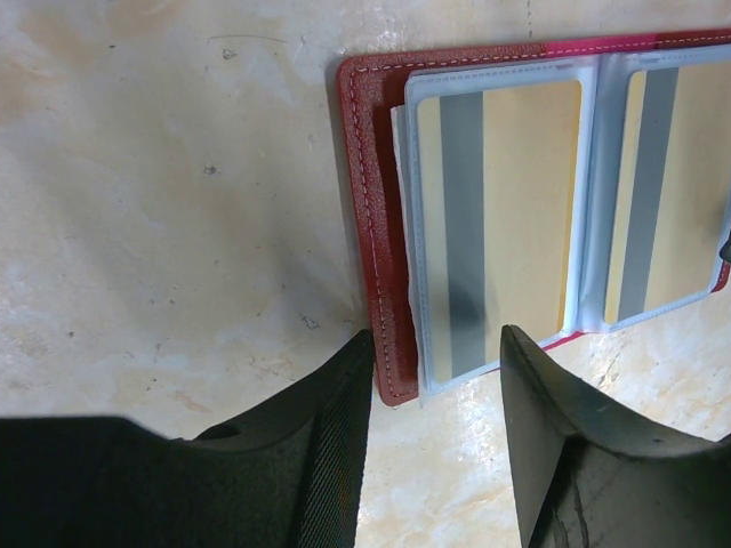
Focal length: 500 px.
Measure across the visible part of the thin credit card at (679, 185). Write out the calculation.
Real span ≈ 8.7 cm
Edges: (666, 304), (693, 65)
Apparent span = sqrt((693 - 666)^2 + (304 - 65)^2) = 241 px
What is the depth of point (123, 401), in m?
0.13
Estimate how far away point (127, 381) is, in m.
0.13
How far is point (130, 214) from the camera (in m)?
0.11
